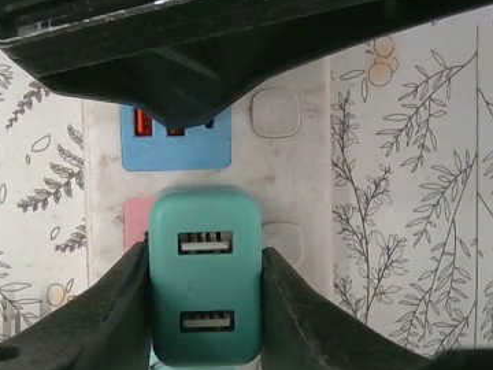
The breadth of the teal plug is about 25 millimetres.
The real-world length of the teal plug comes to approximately 41 millimetres.
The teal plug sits 123 millimetres from the camera.
